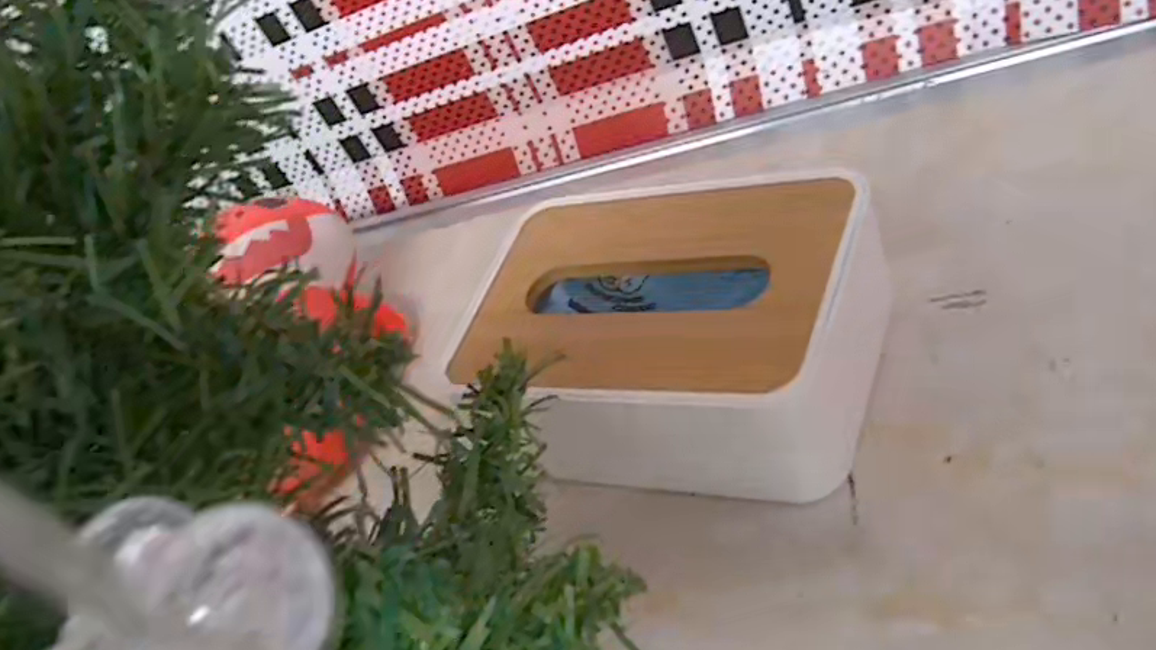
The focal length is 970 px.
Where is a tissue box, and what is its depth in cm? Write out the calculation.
Pixel: (679, 340)
Opposite edges: (652, 489), (683, 182)
Apparent span = √((683 - 652)² + (489 - 182)²) = 309 px
Physical span ≈ 13.7 cm
Distance from the camera = focal length · physical span / apparent span = 970 · 13.7 / 309 = 43.0 cm
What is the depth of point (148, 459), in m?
0.174
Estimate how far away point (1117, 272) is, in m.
0.394
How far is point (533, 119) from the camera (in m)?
0.678
